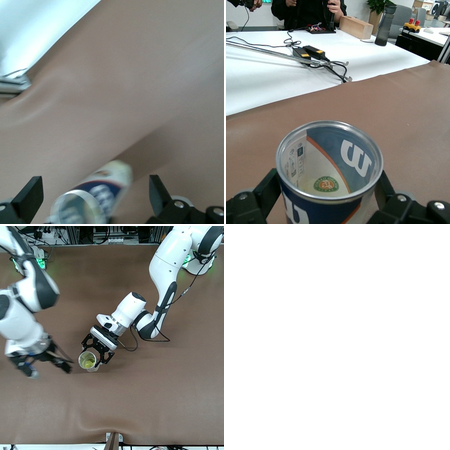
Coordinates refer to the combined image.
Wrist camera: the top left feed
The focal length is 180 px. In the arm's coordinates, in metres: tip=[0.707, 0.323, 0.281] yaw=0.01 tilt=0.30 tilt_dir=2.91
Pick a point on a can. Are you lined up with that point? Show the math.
Can: at (109, 184)
Where the gripper would land: (136, 132)
Offset right in the image ≈ -0.029 m
Offset up in the image ≈ -0.072 m
Image right, in the arm's axes = (cos(yaw), sin(yaw)) = (cos(0.01), sin(0.01)) = (1.000, 0.010)
Image up, in the arm's axes = (-sin(yaw), cos(yaw)) = (-0.010, 1.000)
Move = offset right * image right + offset up * image up = -0.029 * (1.000, 0.010) + (-0.072) * (-0.010, 1.000) = (-0.028, -0.072) m
Goal = tip + move = (0.707, 0.323) + (-0.028, -0.072) = (0.679, 0.251) m
Length of the move = sqrt((-0.028)^2 + (-0.072)^2) = 0.077 m
Lined up (within 0.02 m)? 0.077 >= 0.02, so no
